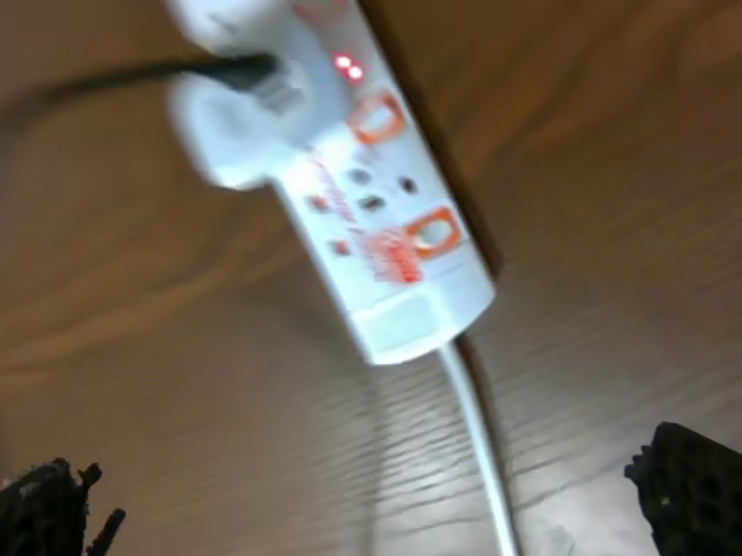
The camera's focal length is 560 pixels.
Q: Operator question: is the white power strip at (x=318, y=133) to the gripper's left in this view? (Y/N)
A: Y.
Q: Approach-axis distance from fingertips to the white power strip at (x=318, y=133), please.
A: The white power strip at (x=318, y=133) is 0.154 m ahead.
